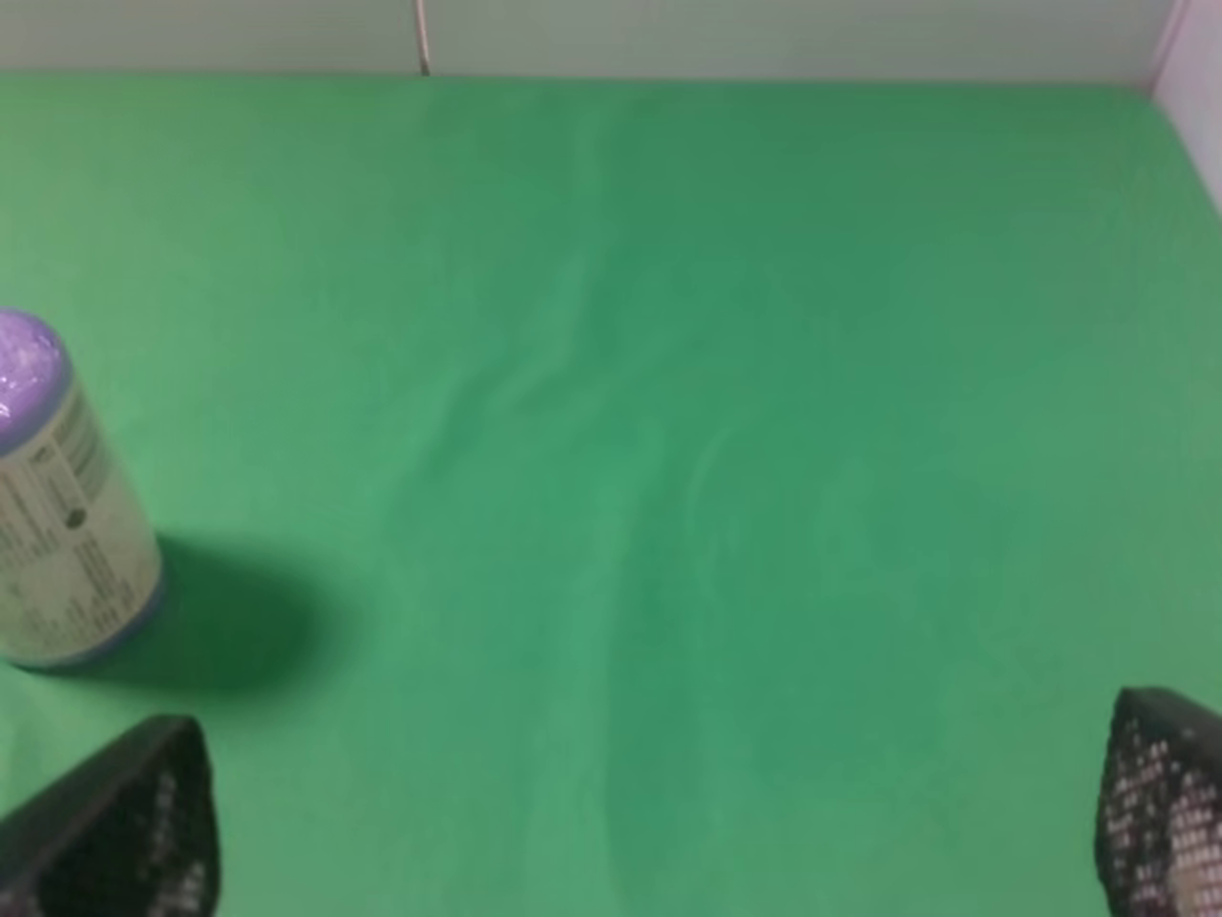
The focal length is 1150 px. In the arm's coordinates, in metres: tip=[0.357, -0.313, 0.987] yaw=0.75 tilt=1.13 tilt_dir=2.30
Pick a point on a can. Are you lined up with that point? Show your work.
Can: at (58, 507)
Spot straight below the gripper: below the image
Offset right in the image ≈ -0.160 m
Offset up in the image ≈ 0.166 m
Image right, in the arm's axes = (cos(yaw), sin(yaw)) = (cos(0.75), sin(0.75)) = (0.732, 0.682)
Image up, in the arm's axes = (-sin(yaw), cos(yaw)) = (-0.682, 0.732)
Move = offset right × image right + offset up × image up = -0.160 × (0.732, 0.682) + 0.166 × (-0.682, 0.732) = (-0.230, 0.012) m
Target = tip + move = (0.357, -0.313) + (-0.230, 0.012) = (0.127, -0.301) m
Distance to move = √((-0.230)² + 0.012²) = 0.230 m
Lined up (within 0.02 m)? 0.230 ≥ 0.02, so no
